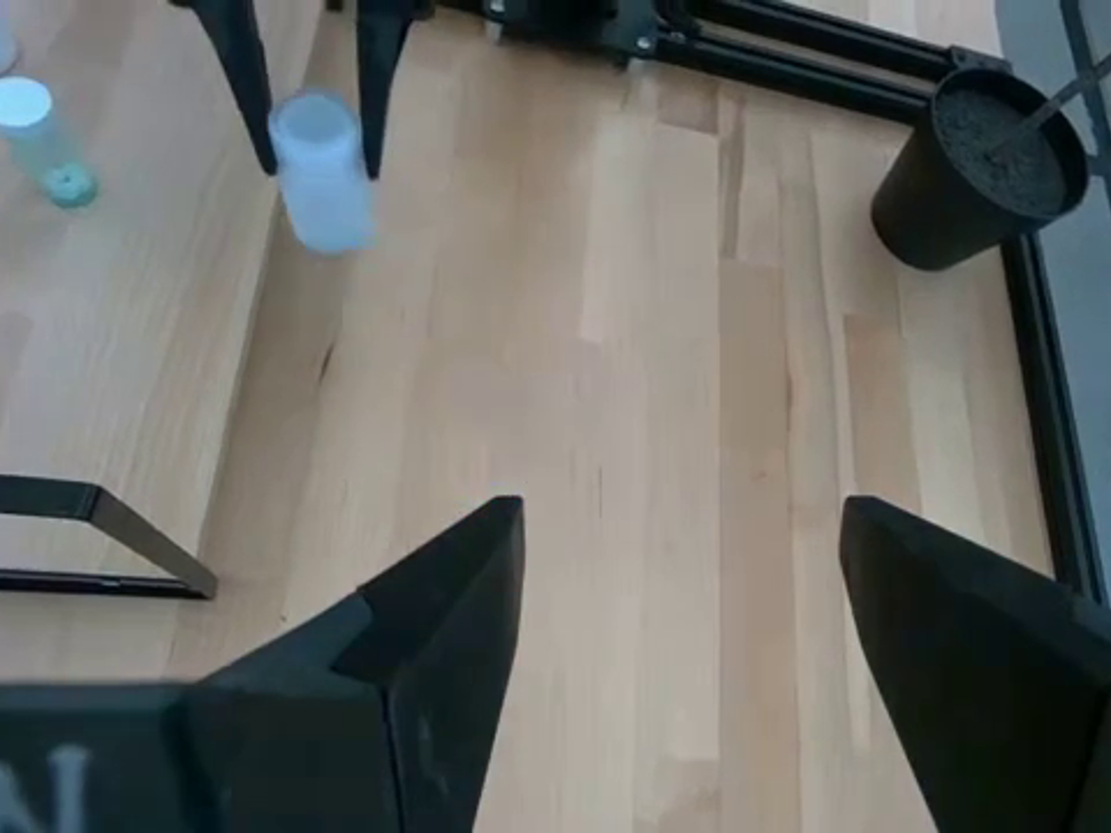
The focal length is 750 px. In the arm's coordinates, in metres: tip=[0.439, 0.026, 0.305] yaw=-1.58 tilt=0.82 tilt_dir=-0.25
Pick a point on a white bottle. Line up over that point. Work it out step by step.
White bottle: at (315, 126)
Spot straight below the gripper: (482, 689)
Gap right in the picture ≈ -0.091 m
Gap up in the picture ≈ 0.173 m
Picture right, in the arm's axes = (cos(yaw), sin(yaw)) = (cos(-1.58), sin(-1.58)) = (-0.009, -1.000)
Picture up, in the arm's axes = (-sin(yaw), cos(yaw)) = (1.000, -0.009)
Move = gap right * picture right + gap up * picture up = -0.091 * (-0.009, -1.000) + 0.173 * (1.000, -0.009) = (0.174, 0.089) m
Target = tip + move = (0.439, 0.026) + (0.174, 0.089) = (0.613, 0.115) m
Length of the move = sqrt(0.174^2 + 0.089^2) = 0.195 m
Lined up before the move (within 0.02 m)? 0.195 >= 0.02, so no
